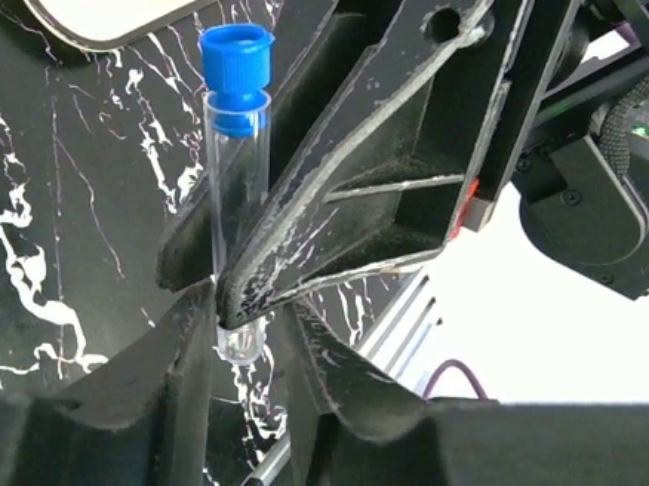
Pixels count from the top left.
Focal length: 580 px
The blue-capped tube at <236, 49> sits 71 mm from the gripper's fingertips.
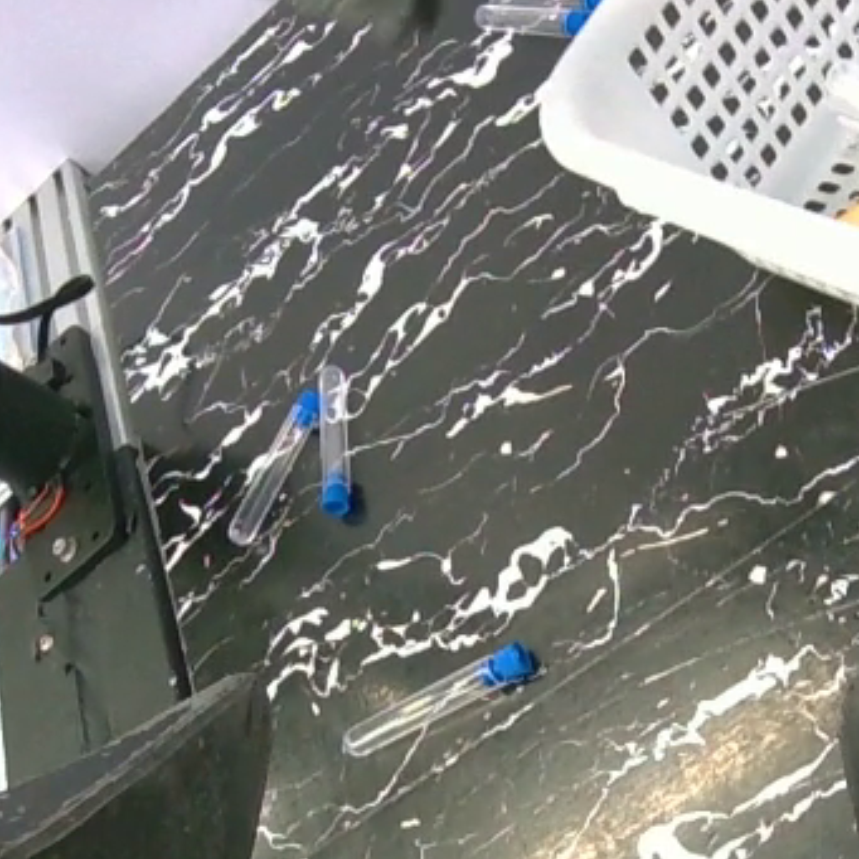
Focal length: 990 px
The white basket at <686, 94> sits 292 mm from the gripper's fingertips.
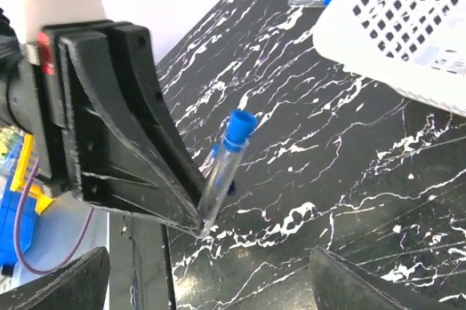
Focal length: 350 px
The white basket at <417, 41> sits 307 mm from the gripper's fingertips.
